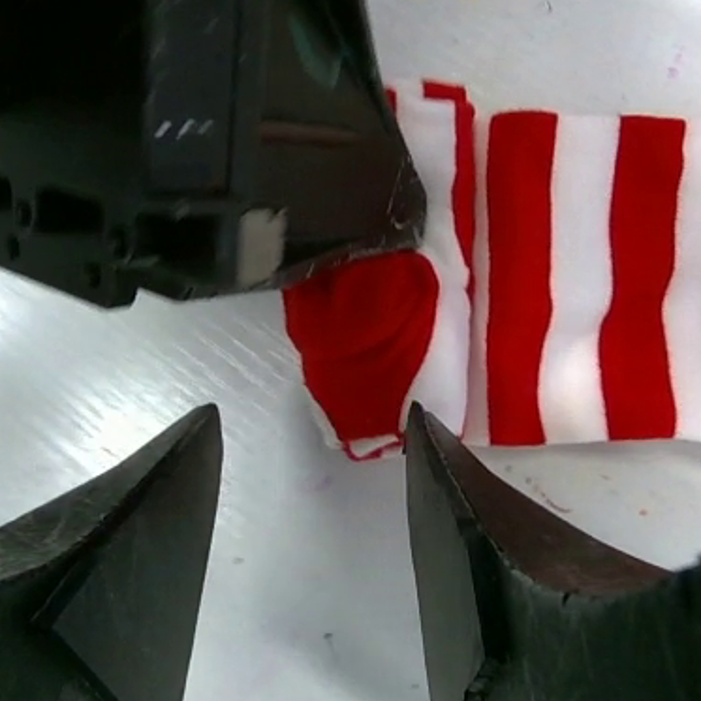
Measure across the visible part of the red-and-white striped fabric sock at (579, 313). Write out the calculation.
Real size ~ 7.7 cm
Edge pixels: (576, 117), (581, 440)
Apparent size = sqrt((581 - 576)**2 + (440 - 117)**2) = 323 px
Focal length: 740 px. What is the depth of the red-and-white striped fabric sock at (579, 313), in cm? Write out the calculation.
Depth = focal length * real size / apparent size = 740 * 7.7 / 323 = 17.6 cm
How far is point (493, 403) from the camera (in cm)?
17.2
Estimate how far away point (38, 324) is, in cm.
19.7
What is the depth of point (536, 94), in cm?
19.3
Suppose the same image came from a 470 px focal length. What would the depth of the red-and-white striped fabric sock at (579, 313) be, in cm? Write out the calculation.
Depth = focal length * real size / apparent size = 470 * 7.7 / 323 = 11.2 cm
